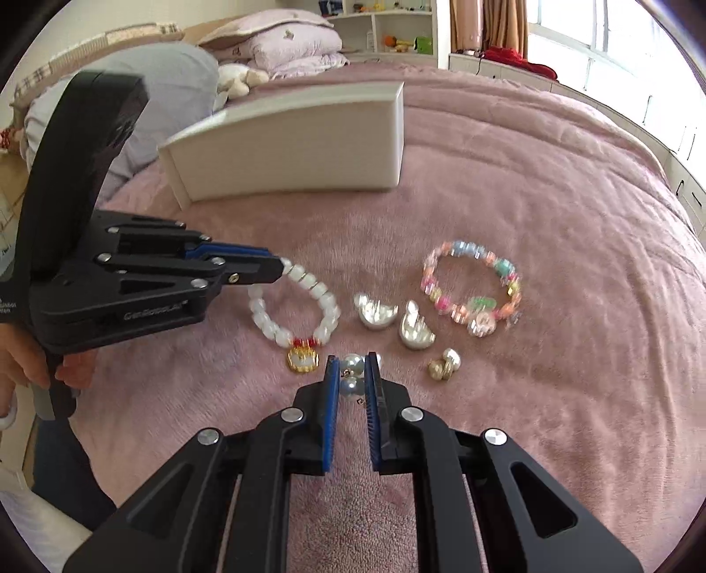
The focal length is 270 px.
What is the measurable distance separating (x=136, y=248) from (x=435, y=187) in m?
0.27

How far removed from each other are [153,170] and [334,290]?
0.61 m

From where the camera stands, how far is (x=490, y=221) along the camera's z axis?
0.22m

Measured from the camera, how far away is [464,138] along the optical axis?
34.8 centimetres

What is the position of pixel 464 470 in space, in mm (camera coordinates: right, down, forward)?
(32, 50, 60)

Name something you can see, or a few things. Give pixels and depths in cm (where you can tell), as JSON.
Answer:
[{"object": "multicoloured bead bracelet", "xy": [472, 287]}, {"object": "pearl earring", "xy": [353, 375], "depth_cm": 12.6}, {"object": "small gold-and-pearl earring", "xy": [446, 363], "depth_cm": 15.0}]

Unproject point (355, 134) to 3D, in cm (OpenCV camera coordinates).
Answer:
(0.2, -14.6, 21.8)

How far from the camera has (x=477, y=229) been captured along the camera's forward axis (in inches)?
8.51

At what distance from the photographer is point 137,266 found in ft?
0.30

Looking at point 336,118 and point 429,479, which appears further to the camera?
point 336,118

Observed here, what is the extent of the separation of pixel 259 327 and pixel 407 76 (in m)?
0.82

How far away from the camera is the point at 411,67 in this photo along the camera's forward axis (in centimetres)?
100.3

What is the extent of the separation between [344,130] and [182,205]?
0.799 ft

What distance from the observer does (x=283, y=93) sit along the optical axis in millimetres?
659

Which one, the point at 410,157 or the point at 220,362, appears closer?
the point at 220,362

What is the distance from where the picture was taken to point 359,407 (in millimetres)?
135

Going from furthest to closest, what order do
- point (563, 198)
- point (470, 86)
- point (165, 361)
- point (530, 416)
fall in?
point (470, 86), point (563, 198), point (165, 361), point (530, 416)

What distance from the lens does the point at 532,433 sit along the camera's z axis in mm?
114
